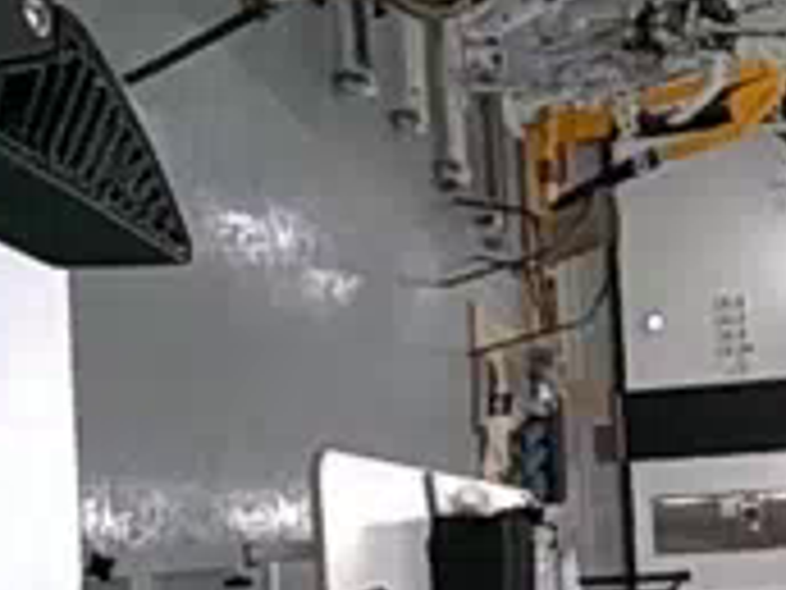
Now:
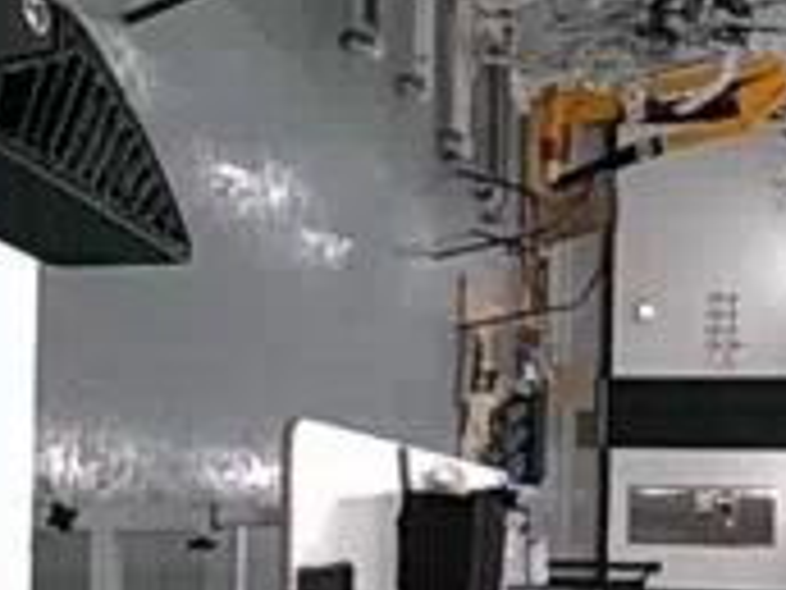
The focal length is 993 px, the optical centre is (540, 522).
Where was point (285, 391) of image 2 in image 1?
[307, 429]
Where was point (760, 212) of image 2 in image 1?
[761, 215]
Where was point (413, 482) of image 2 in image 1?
[440, 506]
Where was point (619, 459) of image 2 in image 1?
[639, 472]
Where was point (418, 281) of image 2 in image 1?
[427, 311]
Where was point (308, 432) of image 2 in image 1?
[335, 463]
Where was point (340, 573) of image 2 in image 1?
out of view
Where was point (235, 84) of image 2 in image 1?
[235, 133]
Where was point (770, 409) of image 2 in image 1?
out of view
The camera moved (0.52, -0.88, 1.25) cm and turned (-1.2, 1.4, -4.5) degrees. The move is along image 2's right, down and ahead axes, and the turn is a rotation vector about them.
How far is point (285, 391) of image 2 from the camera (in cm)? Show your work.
In image 1: (307, 429)
Lens distortion: small
Without the rotation = (307, 429) rotated by (1.2, -1.4, 4.5) degrees = (290, 388)
Parallax in x = 290 − 285 = 5 px, too small to triangulate
Estimated depth ≈ 281.5 cm
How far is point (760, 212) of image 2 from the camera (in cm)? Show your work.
In image 1: (761, 215)
Lens distortion: small
Without the rotation = (761, 215) rotated by (1.2, -1.4, 4.5) degrees = (761, 211)
Parallax in x = 761 − 760 = 1 px, too small to triangulate
Estimated depth ≈ 964.6 cm
